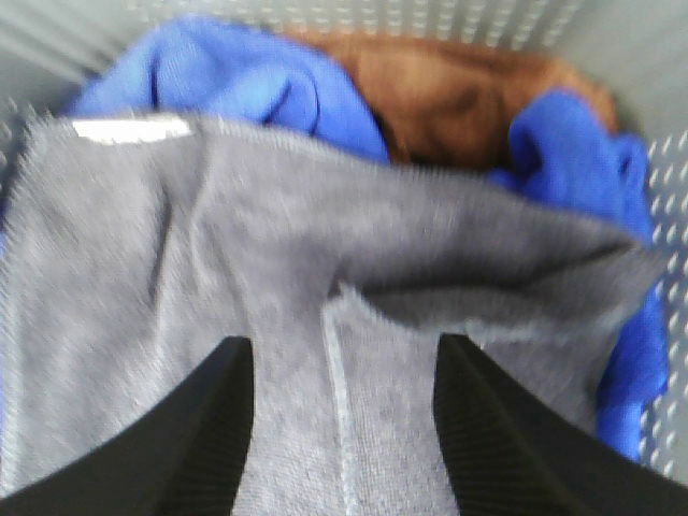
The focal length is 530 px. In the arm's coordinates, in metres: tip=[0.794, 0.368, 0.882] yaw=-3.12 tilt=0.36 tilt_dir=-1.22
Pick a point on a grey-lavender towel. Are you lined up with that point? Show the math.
Grey-lavender towel: at (216, 270)
Spot straight below the gripper: (360, 320)
Gap right in the image ≈ -0.053 m
Gap up in the image ≈ 0.016 m
Image right, in the arm's axes = (cos(yaw), sin(yaw)) = (cos(-3.12), sin(-3.12)) = (-1.000, -0.022)
Image up, in the arm's axes = (-sin(yaw), cos(yaw)) = (0.022, -1.000)
Move = gap right · image right + gap up · image up = -0.053 · (-1.000, -0.022) + 0.016 · (0.022, -1.000) = (0.053, -0.015) m
Target = tip + move = (0.794, 0.368) + (0.053, -0.015) = (0.847, 0.353) m
Distance to move = √(0.053² + (-0.015)²) = 0.055 m
Lined up (within 0.02 m)? 0.055 ≥ 0.02, so no
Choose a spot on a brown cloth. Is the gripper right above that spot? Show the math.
Brown cloth: at (452, 97)
Spot straight below the gripper: (360, 320)
Gap right in the image ≈ 0.034 m
Gap up in the image ≈ 0.086 m
Image right, in the arm's axes = (cos(yaw), sin(yaw)) = (cos(-3.12), sin(-3.12)) = (-1.000, -0.022)
Image up, in the arm's axes = (-sin(yaw), cos(yaw)) = (0.022, -1.000)
Move = gap right · image right + gap up · image up = 0.034 · (-1.000, -0.022) + 0.086 · (0.022, -1.000) = (-0.032, -0.087) m
Target = tip + move = (0.794, 0.368) + (-0.032, -0.087) = (0.762, 0.281) m
Distance to move = √((-0.032)² + (-0.087)²) = 0.093 m
Lined up (within 0.02 m)? 0.093 ≥ 0.02, so no
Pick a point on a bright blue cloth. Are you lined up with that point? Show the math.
Bright blue cloth: at (238, 81)
Spot straight below the gripper: (360, 320)
Gap right in the image ≈ -0.050 m
Gap up in the image ≈ 0.087 m
Image right, in the arm's axes = (cos(yaw), sin(yaw)) = (cos(-3.12), sin(-3.12)) = (-1.000, -0.022)
Image up, in the arm's axes = (-sin(yaw), cos(yaw)) = (0.022, -1.000)
Move = gap right · image right + gap up · image up = -0.050 · (-1.000, -0.022) + 0.087 · (0.022, -1.000) = (0.052, -0.086) m
Target = tip + move = (0.794, 0.368) + (0.052, -0.086) = (0.846, 0.282) m
Distance to move = √(0.052² + (-0.086)²) = 0.100 m
Lined up (within 0.02 m)? 0.100 ≥ 0.02, so no
